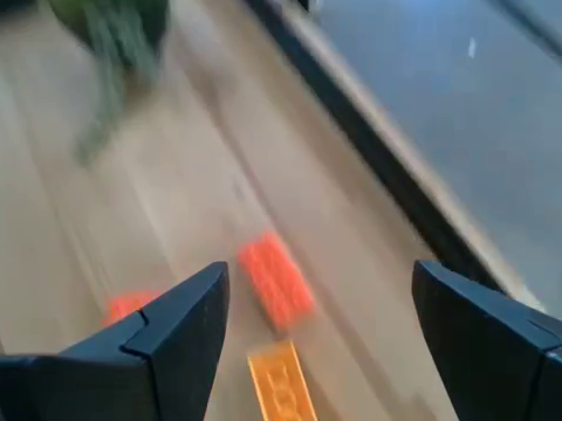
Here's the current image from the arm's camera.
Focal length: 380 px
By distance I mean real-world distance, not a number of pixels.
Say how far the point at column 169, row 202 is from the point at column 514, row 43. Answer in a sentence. The actual distance between the point at column 169, row 202 and the point at column 514, row 43 is close to 158.6 centimetres.
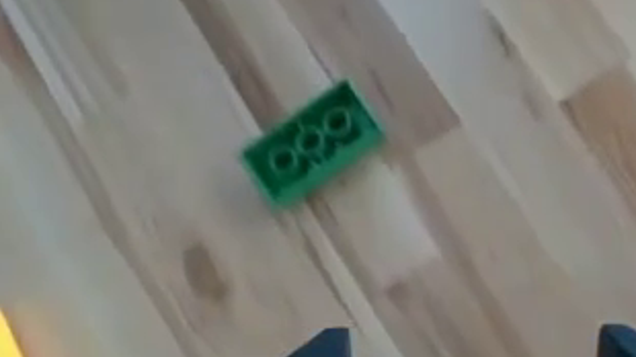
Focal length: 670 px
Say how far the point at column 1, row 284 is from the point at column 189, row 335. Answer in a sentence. The actual distance between the point at column 1, row 284 and the point at column 189, row 335 is close to 11.0 centimetres.
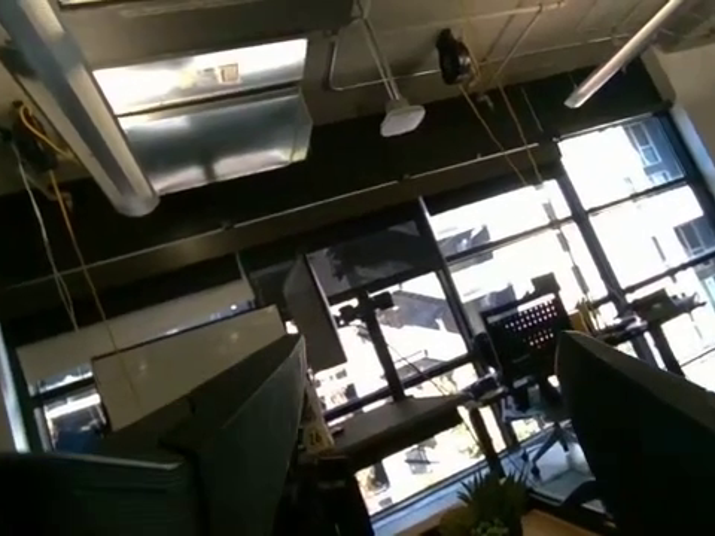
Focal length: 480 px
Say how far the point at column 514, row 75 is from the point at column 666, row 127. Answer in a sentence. The actual distance between the point at column 514, row 75 and the point at column 666, row 127 is close to 173.9 centimetres.
